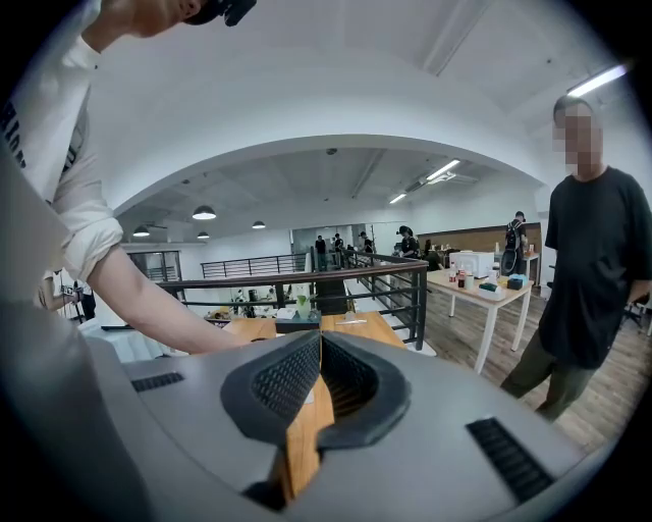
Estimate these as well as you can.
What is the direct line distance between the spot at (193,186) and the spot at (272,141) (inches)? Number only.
172.1
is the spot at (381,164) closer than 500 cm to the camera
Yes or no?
yes
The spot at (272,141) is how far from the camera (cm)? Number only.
110.9
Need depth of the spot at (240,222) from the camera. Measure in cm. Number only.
548.8
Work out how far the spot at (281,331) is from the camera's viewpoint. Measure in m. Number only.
0.788
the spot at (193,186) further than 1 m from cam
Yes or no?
yes
